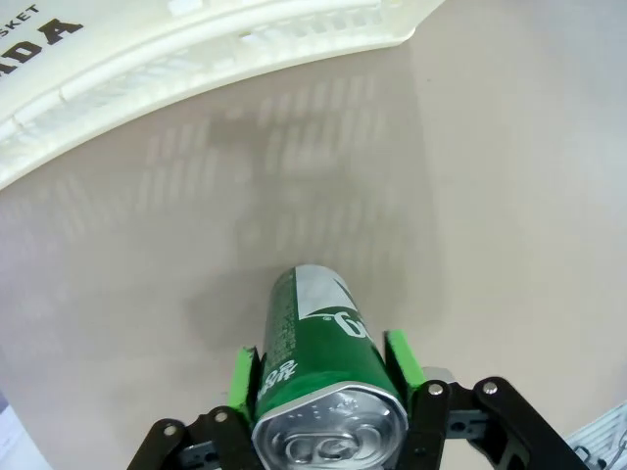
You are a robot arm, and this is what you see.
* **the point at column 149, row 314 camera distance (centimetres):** 22.6
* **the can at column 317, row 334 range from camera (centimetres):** 12.7
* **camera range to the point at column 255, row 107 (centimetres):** 20.0
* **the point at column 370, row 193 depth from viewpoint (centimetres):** 22.0
